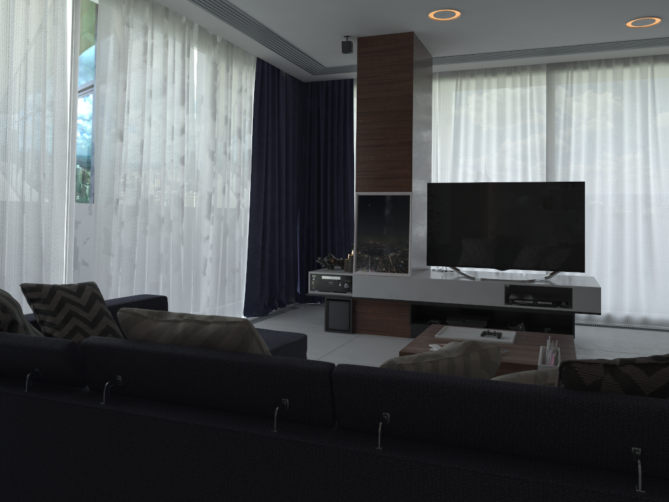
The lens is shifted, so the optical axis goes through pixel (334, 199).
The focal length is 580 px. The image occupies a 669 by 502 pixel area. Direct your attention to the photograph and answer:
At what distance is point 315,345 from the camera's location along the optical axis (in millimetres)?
4440

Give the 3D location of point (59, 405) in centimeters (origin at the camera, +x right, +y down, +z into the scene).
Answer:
(-81, 60, 169)

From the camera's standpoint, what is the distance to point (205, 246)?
4886mm

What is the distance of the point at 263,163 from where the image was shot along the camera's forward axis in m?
5.81

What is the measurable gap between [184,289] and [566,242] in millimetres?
3055

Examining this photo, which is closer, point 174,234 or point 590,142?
point 174,234

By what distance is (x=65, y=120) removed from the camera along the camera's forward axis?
358cm

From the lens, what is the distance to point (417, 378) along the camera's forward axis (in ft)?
4.56

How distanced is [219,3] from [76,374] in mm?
3188

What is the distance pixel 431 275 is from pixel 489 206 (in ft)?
2.50

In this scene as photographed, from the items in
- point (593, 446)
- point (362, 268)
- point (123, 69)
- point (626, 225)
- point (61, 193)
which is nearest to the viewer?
point (593, 446)

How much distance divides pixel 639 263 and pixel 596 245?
0.40 meters

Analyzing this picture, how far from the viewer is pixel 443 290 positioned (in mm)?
4617

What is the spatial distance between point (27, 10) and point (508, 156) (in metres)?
4.53

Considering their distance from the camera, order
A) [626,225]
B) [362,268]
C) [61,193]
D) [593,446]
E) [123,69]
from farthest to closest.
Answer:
[626,225], [362,268], [123,69], [61,193], [593,446]

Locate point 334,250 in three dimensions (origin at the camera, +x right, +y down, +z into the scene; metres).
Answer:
(0.00, 0.58, 6.58)

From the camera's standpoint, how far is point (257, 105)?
5729 mm

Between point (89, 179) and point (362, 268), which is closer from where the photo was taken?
point (89, 179)

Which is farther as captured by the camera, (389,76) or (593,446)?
(389,76)

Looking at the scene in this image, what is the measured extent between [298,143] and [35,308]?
4.37 metres

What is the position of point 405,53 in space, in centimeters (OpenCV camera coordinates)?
(60, -123, 485)

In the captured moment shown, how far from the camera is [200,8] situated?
172 inches

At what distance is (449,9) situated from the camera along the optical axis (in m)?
4.30
